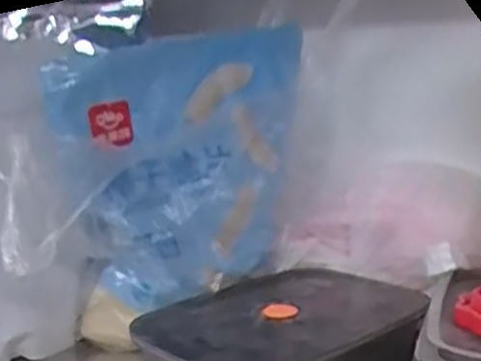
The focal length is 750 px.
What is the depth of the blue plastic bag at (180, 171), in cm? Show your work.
Endpoints: (169, 37), (169, 304)
Actual size ≈ 18.8 cm
Size in the image = 304 − 37 = 267 px
Depth = focal length × actual size ÷ size in the image = 750 × 18.8 ÷ 267 = 52.8 cm
